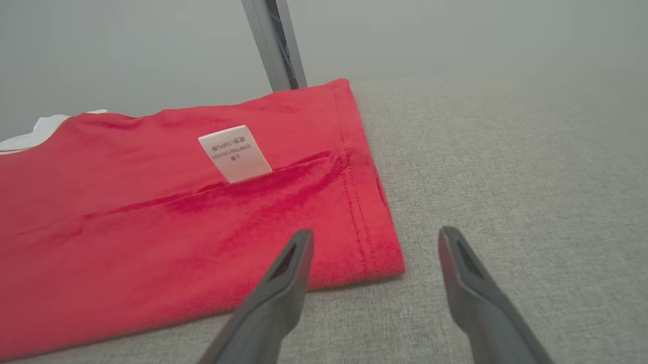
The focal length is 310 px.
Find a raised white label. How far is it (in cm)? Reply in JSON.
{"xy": [234, 154], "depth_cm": 16.4}
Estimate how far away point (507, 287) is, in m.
0.135
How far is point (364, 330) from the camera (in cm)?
12.7
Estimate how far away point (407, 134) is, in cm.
22.7
